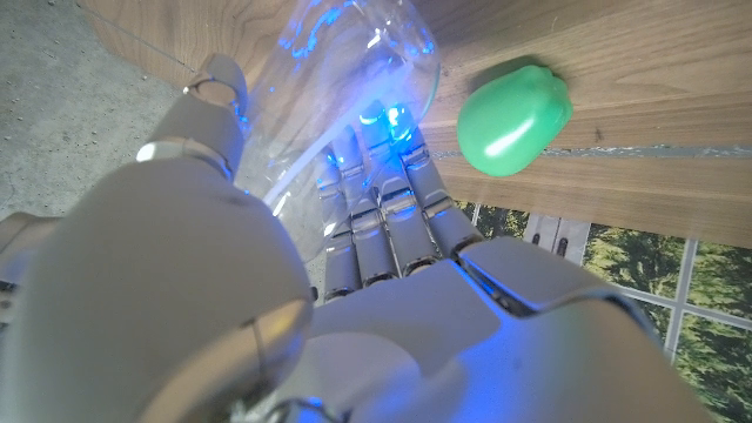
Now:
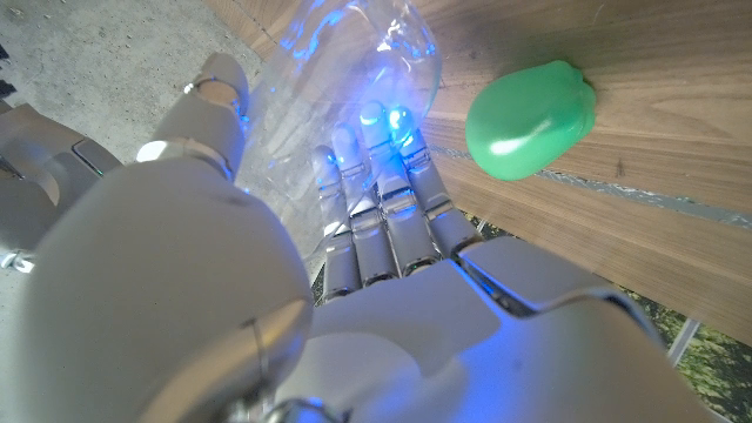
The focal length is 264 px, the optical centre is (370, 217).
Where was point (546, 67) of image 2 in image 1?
[519, 73]
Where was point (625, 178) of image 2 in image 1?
[605, 140]
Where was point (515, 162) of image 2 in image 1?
[508, 160]
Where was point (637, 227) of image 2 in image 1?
[624, 177]
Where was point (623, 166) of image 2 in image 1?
[600, 132]
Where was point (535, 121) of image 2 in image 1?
[519, 120]
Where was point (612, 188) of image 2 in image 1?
[595, 151]
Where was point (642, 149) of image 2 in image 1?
[614, 116]
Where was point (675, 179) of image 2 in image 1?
[648, 132]
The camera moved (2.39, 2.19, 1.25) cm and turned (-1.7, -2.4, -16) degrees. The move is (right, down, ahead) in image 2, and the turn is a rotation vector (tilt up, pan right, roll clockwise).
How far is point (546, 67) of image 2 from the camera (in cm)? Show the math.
Match in image 1: (519, 73)
Lens distortion: small, but non-square pixels can throw off triangulation
Depth by eye ≈ 16.5 cm
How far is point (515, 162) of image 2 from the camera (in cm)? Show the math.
Match in image 1: (508, 160)
Lens distortion: small
Corrected for the turn = (508, 160) rotated by (1.7, 2.4, 16) degrees = (535, 193)
Parallax in y = 193 − 162 = 31 px
Pixels from centre = 193 − 217 = -24 px
Depth = (focal length × move down − pixels from centre × move ahead) ÷ parallax = (264 × 2.19 − (-24) × 1.25) ÷ 31 = (578.16 − (-30)) ÷ 31 = 608.16 ÷ 31 = 19.6 cm
